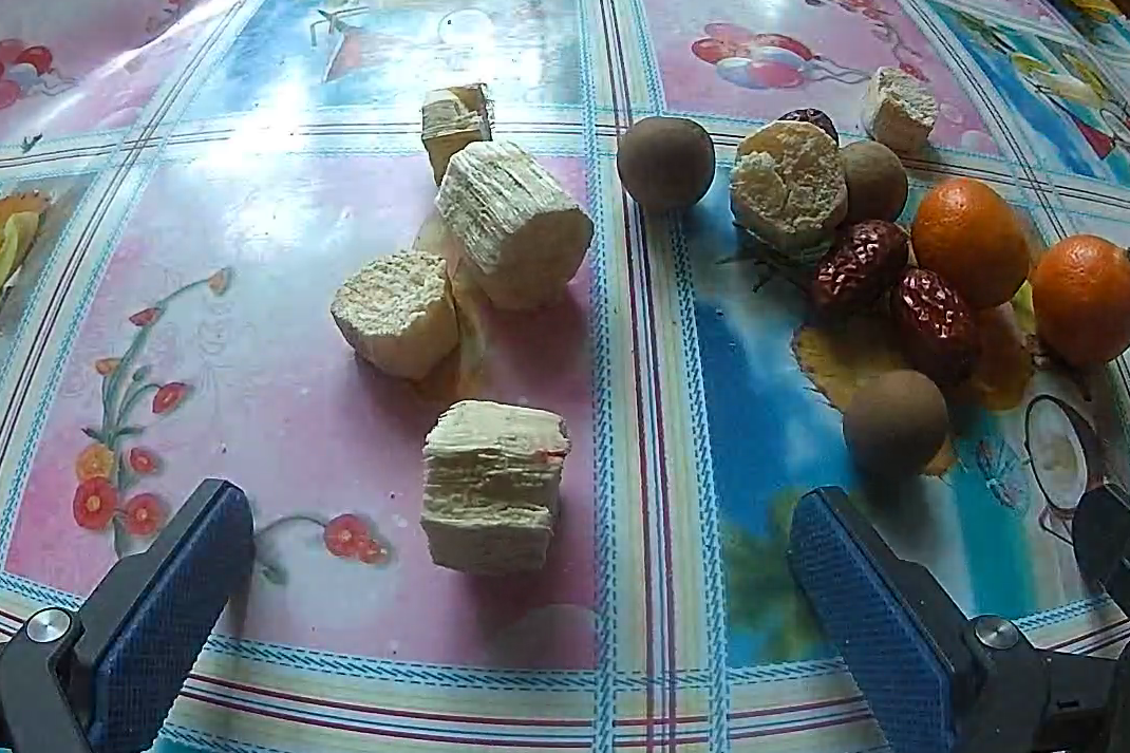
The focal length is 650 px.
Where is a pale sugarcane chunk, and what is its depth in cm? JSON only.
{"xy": [520, 226], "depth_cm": 12.0}
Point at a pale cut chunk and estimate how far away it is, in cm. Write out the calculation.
Pixel: (397, 317)
Opposite edges: (357, 352), (446, 276)
Span in the image = sqrt((446 - 357)^2 + (352 - 276)^2) = 117 px
True span ≈ 2.3 cm
Depth = focal length * true span / span in the image = 650 * 2.3 / 117 = 12.8 cm
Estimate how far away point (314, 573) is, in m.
0.107
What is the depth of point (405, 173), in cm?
16.4
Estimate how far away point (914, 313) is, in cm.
12.5
